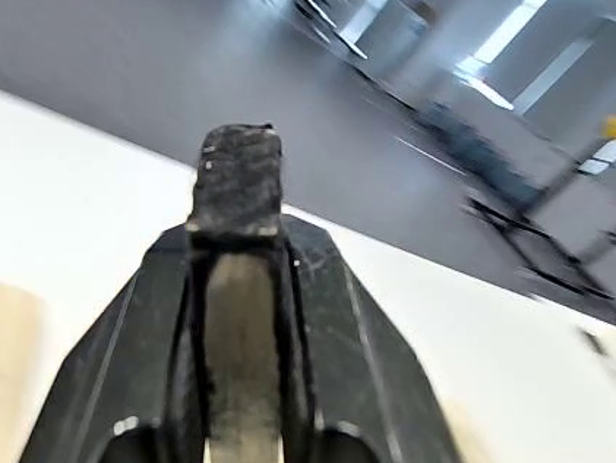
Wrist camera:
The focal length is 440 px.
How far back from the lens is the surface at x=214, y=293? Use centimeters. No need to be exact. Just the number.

7

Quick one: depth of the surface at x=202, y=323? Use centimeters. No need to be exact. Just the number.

7

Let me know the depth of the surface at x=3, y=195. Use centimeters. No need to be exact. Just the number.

30

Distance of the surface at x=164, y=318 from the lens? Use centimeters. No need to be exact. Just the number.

6

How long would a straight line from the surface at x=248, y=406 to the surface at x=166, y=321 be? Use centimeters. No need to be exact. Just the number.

2

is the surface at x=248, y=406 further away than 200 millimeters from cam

No

